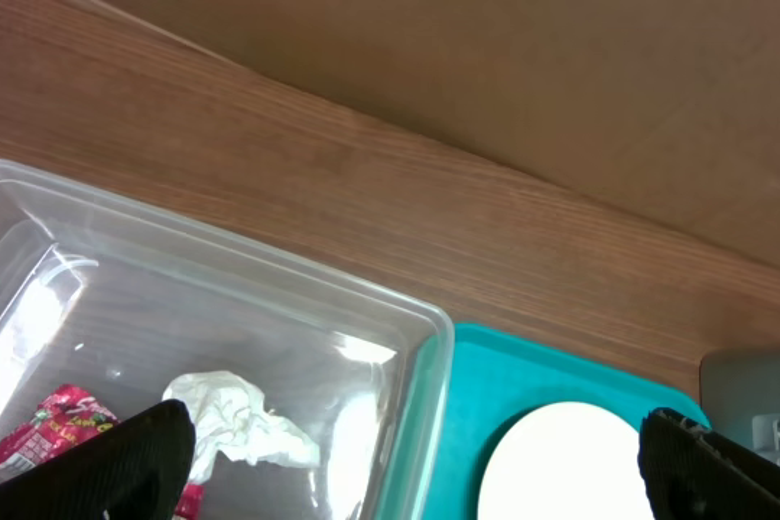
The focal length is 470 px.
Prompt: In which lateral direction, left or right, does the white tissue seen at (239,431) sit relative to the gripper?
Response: Left.

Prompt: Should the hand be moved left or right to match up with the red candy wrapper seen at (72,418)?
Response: Left.

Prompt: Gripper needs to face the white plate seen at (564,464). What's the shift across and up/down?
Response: Right 5.1 inches, down 10.6 inches.

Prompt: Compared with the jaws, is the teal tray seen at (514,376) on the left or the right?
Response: Right.

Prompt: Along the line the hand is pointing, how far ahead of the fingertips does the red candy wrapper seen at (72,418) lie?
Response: 6.2 inches.

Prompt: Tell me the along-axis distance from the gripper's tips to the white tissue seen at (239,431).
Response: 6.3 inches.

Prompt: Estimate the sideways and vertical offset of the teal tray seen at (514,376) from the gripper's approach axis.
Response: Right 3.5 inches, down 8.3 inches.

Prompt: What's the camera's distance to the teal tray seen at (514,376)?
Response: 17.0 inches.

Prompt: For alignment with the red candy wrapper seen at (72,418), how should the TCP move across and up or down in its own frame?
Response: Left 8.9 inches, down 6.0 inches.

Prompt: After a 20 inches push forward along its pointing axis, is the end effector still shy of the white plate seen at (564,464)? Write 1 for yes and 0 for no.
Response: 0

